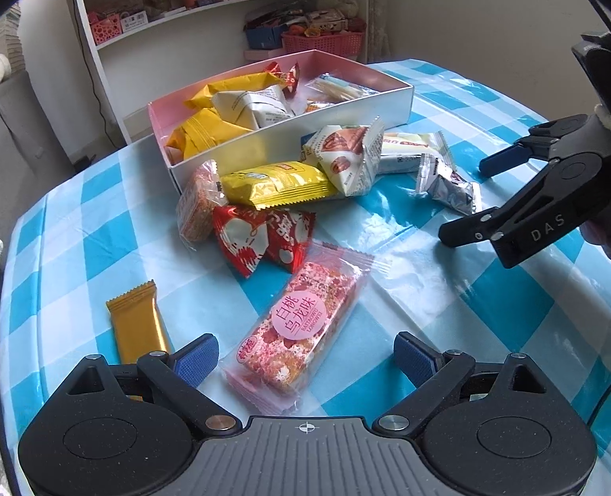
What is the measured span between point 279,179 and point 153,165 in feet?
0.608

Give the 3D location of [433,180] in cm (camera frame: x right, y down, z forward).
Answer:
(9.5, -5.1, 20.3)

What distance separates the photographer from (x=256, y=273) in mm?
189

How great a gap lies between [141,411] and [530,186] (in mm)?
201

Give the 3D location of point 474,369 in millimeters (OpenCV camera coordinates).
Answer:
(56, 39, 80)

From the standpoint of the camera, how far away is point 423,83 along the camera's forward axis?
1.275 ft

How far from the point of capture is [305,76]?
38.8cm

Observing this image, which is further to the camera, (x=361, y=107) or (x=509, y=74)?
(x=509, y=74)

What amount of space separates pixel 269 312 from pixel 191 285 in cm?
6.9

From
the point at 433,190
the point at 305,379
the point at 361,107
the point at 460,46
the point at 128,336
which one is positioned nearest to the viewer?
the point at 305,379

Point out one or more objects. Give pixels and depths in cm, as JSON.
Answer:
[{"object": "red basket", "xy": [323, 44], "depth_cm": 89.1}, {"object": "yellow packet", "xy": [276, 184], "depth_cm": 17.2}, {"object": "pink snack bar", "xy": [304, 328], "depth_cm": 14.0}, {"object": "gold bar", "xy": [137, 324], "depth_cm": 15.9}]

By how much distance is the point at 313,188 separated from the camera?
0.187 m

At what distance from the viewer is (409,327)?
0.159 meters

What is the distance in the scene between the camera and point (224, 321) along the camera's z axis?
169 millimetres

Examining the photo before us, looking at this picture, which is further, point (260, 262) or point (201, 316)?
point (260, 262)

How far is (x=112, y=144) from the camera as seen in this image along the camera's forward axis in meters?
0.916

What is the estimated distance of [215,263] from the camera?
7.71 inches

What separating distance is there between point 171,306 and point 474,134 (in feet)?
1.139
